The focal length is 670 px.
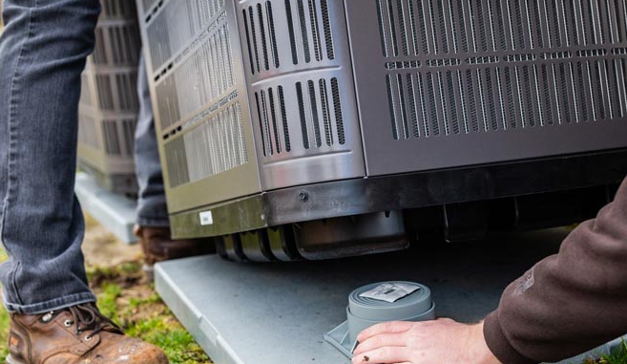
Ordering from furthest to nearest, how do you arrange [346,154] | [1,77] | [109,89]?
[109,89]
[1,77]
[346,154]

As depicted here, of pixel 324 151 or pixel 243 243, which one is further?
pixel 243 243

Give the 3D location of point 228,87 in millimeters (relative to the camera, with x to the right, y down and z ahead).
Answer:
(-131, -146, 1029)

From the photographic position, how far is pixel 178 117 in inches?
52.1

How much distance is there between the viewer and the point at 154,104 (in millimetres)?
1475

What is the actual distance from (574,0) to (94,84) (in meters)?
1.71

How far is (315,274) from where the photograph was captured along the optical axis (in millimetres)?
1463

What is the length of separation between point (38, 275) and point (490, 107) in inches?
32.4

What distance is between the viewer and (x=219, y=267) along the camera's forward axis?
1.64 metres

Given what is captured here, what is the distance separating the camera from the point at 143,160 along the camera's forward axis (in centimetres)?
190

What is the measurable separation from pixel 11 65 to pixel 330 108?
25.8 inches

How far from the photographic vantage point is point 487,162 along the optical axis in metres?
0.98

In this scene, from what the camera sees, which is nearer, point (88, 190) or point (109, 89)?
point (109, 89)

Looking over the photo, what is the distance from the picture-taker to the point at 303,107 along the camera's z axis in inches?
36.3

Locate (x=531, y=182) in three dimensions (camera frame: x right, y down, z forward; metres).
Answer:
(0.33, 0.00, 1.01)

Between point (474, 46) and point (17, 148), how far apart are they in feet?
2.67

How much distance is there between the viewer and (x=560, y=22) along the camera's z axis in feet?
3.32

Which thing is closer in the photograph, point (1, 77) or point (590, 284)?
point (590, 284)

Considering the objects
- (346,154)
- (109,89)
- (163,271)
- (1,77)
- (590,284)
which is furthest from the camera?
(109,89)

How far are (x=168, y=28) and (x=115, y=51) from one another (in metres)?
1.02

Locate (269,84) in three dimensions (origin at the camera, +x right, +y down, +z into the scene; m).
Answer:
(-0.06, -0.14, 0.93)

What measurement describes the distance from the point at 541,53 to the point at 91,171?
2.20m

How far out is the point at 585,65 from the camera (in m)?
1.03
